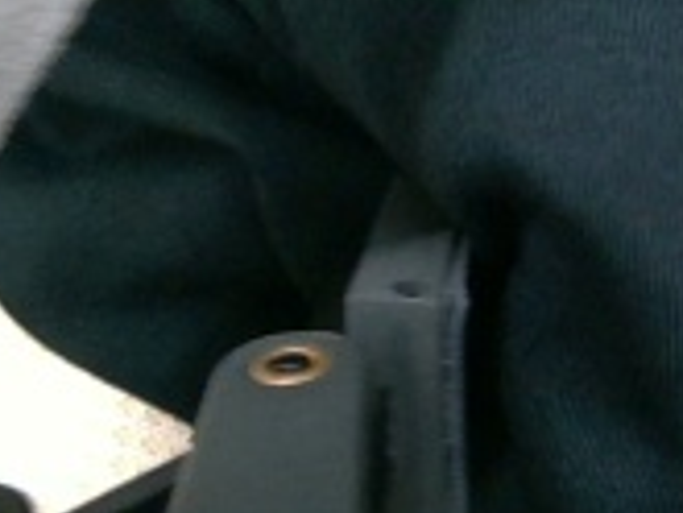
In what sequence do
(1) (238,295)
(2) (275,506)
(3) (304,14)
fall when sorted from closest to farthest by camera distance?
(2) (275,506) → (3) (304,14) → (1) (238,295)

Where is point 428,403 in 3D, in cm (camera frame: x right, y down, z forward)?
(0.8, 1.3, 7.8)

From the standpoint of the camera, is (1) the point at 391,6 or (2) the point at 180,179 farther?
(2) the point at 180,179

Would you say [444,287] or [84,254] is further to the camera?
[84,254]

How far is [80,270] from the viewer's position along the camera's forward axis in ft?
0.341

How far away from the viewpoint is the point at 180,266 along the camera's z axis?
104mm

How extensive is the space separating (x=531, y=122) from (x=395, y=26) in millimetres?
16

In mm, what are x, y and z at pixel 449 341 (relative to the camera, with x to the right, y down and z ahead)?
(10, 7, 79)

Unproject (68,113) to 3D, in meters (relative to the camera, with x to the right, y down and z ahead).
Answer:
(-0.028, -0.015, 0.105)

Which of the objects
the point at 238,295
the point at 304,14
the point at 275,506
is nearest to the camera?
the point at 275,506

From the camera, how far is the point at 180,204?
0.337 ft

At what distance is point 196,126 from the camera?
0.099 meters

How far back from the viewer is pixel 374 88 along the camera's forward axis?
0.275ft

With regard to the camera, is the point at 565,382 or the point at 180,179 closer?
the point at 565,382

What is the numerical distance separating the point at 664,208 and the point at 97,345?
6.3 centimetres

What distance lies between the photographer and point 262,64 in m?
0.097

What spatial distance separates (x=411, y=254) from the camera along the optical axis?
83 millimetres

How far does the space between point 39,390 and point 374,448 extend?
0.089 meters

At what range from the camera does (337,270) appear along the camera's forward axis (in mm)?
101

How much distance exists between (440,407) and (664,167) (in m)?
0.028

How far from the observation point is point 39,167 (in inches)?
4.16
